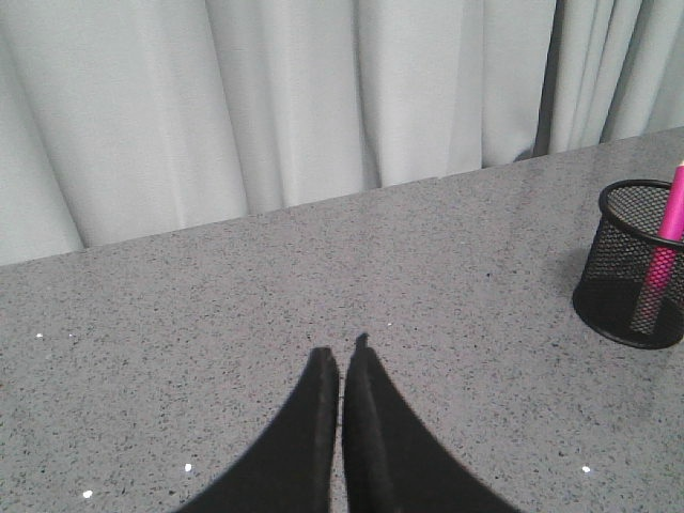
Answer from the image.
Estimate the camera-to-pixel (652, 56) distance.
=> 64.0 cm, roughly.
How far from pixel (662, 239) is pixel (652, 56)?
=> Somewhere around 39.5 cm.
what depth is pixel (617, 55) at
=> About 61.8 cm from the camera.
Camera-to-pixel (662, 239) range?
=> 35.3 cm or so.
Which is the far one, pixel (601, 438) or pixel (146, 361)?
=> Pixel (146, 361) lies farther out.
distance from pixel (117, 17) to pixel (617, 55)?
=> It's about 53.6 cm.
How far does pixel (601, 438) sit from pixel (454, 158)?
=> Estimated: 35.3 cm.
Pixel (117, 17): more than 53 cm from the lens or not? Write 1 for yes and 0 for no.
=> 0
